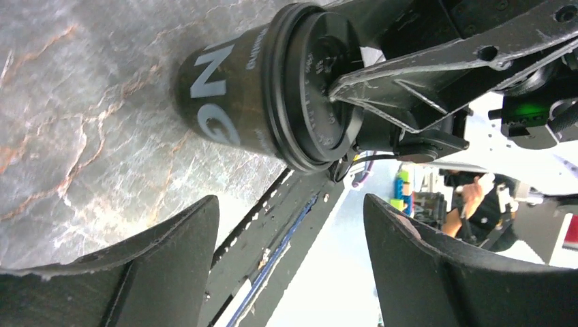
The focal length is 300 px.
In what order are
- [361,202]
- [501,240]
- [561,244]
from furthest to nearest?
1. [501,240]
2. [561,244]
3. [361,202]

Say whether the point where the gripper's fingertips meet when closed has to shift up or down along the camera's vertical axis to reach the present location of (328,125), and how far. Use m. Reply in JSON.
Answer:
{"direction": "up", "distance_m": 0.040}

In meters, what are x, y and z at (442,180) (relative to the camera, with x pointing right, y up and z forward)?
(0.719, -0.080, 1.421)

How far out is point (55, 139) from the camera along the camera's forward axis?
141mm

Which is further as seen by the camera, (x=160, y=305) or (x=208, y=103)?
(x=208, y=103)

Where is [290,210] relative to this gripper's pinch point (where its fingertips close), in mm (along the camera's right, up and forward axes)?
(-1, -33, 183)

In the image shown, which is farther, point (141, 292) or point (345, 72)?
point (345, 72)

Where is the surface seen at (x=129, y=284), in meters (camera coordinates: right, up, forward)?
(-0.037, -0.027, 0.067)

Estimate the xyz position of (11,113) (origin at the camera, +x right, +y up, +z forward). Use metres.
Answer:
(-0.123, 0.022, 0.127)

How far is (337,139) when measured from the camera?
0.558 feet

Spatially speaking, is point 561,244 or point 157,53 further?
point 561,244

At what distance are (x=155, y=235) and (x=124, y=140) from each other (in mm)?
100

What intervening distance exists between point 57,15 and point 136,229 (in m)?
0.119

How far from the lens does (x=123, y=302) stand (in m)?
0.064

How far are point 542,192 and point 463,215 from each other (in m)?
0.996

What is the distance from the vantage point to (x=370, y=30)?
20.2 cm

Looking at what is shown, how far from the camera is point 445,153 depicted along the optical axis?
0.375 metres

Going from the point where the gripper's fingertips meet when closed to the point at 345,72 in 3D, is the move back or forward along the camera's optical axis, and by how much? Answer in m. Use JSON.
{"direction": "forward", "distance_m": 0.022}

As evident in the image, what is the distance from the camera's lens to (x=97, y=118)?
0.156 m

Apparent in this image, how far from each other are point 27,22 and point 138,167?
0.084 metres

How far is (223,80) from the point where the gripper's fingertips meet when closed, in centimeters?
7.3

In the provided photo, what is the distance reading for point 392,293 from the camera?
0.338 feet

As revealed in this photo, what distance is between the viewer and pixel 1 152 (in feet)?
0.412

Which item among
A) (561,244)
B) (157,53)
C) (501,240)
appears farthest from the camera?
(501,240)

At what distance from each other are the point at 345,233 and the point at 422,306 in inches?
16.20

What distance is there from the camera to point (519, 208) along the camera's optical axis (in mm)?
1010

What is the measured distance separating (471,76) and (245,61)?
5.14 inches
